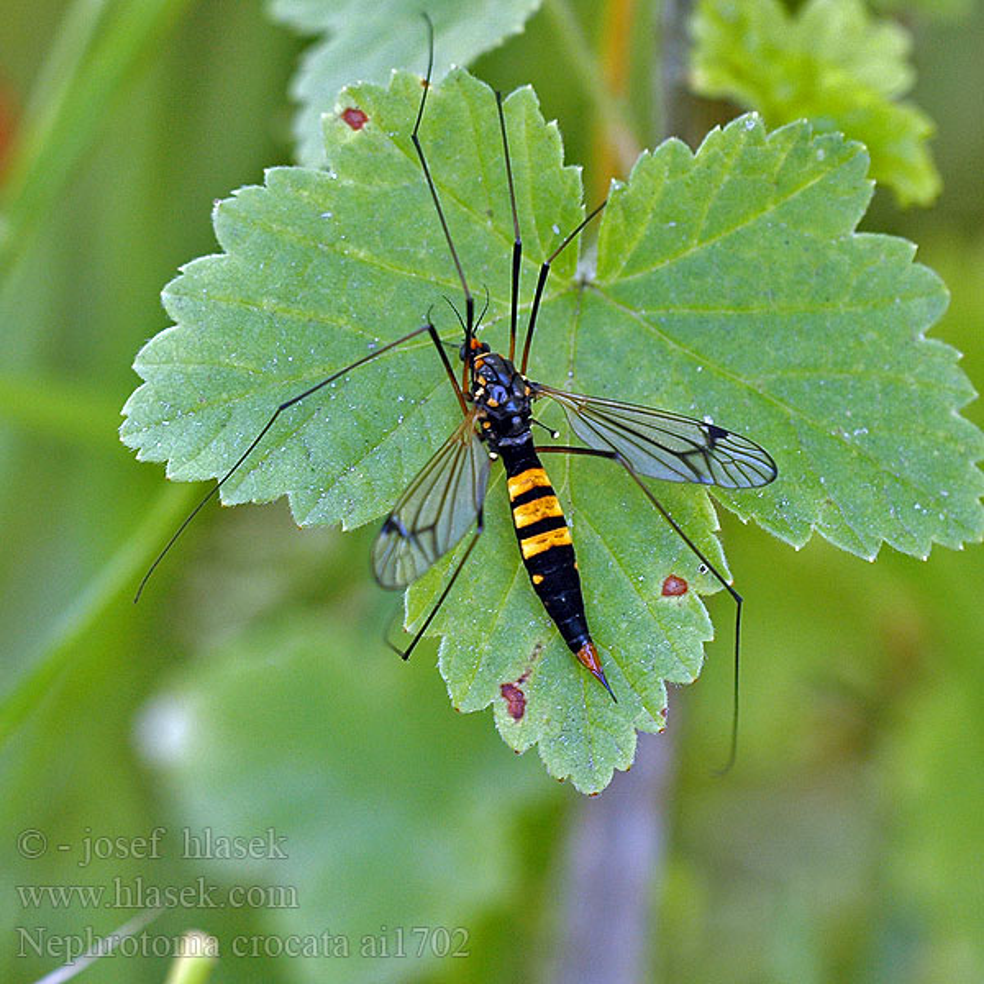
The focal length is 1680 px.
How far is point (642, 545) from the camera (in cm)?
9.0
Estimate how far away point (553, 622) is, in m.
0.087
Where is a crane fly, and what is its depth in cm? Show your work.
Location: (519, 455)
Endpoints: (414, 127), (735, 724)
Size in the image = √((735 - 414)² + (724 - 127)²) = 678 px
True size ≈ 3.7 cm
Depth = focal length × true size / size in the image = 1680 × 3.7 / 678 = 9.2 cm
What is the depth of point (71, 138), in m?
0.121
